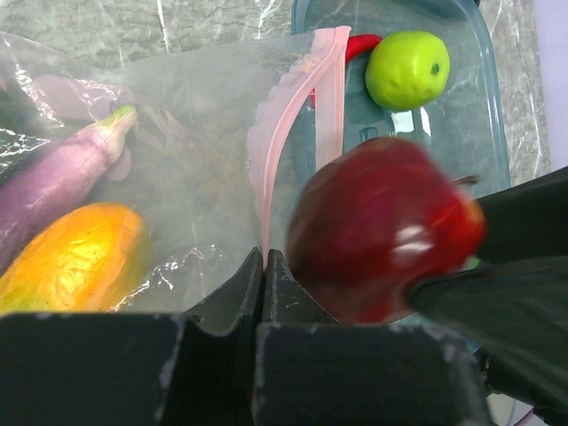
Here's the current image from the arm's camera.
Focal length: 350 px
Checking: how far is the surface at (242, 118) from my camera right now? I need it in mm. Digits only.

313

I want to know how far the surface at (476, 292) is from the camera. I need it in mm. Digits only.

119

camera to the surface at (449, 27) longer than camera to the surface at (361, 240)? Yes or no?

yes

